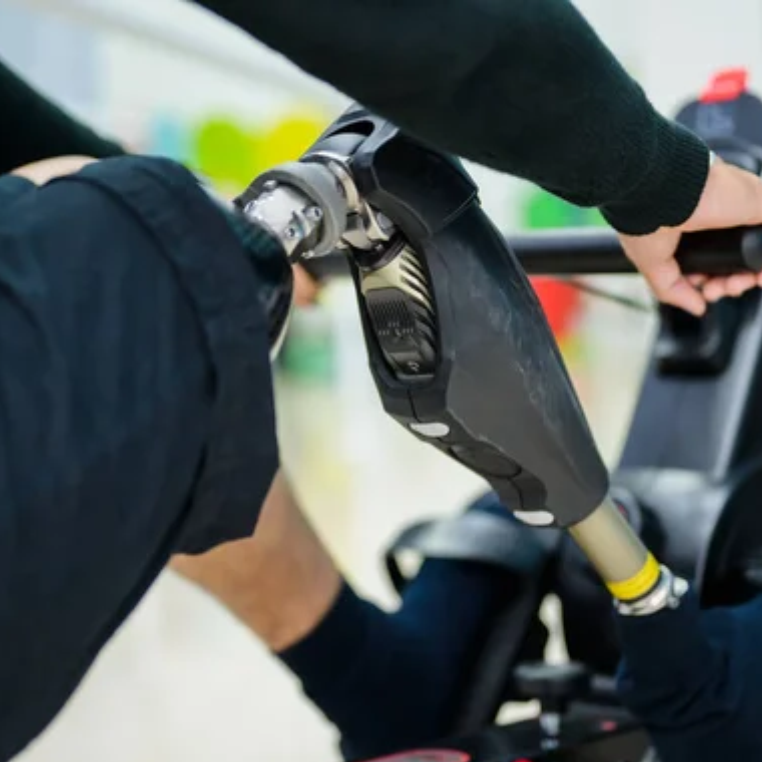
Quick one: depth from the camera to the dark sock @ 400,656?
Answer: about 176 centimeters
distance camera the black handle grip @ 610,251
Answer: about 176 centimeters
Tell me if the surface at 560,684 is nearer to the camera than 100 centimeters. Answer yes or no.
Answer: no
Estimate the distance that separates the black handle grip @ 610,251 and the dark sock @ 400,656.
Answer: about 40 centimeters
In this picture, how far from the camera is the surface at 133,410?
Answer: about 118 centimeters
